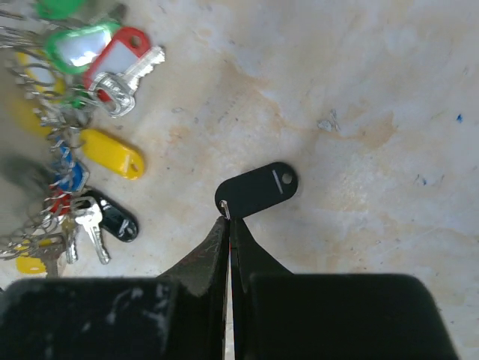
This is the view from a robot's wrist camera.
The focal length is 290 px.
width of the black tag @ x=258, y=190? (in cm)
~2.2 cm.
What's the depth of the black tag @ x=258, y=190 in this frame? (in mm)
~159 mm.
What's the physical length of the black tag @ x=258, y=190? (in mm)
~47 mm.
